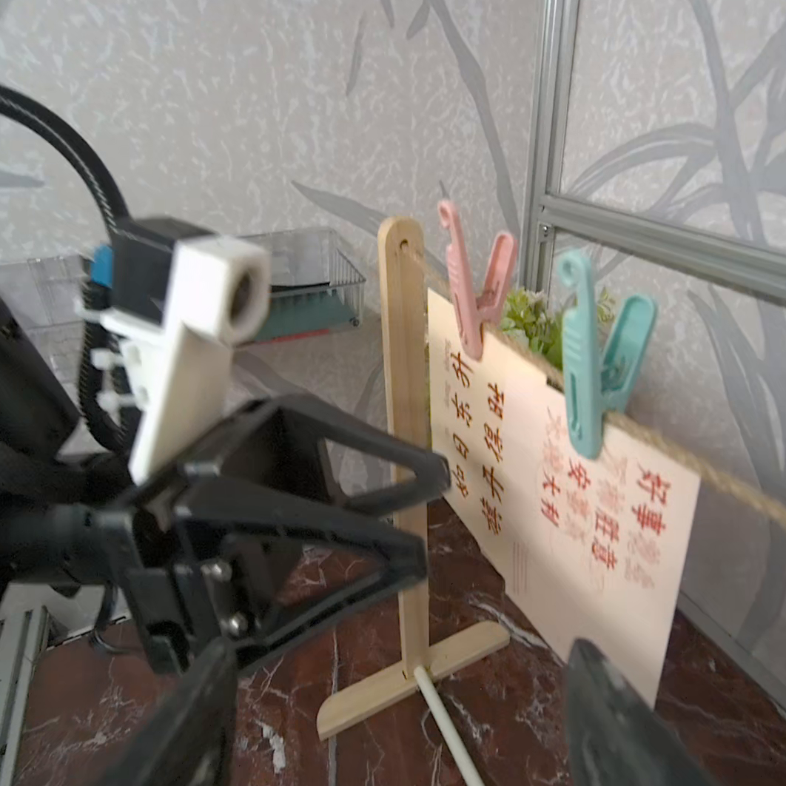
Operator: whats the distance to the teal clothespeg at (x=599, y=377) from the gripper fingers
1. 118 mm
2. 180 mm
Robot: 1
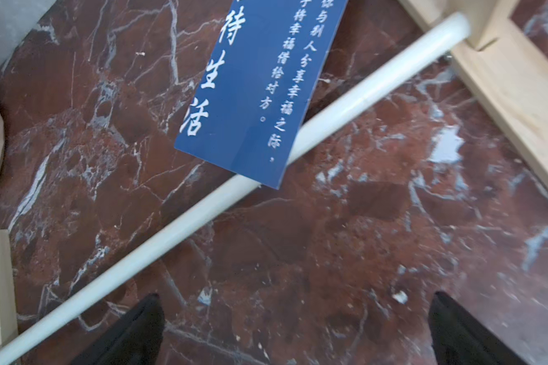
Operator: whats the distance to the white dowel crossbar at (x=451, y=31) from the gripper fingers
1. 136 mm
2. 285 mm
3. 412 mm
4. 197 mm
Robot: 1
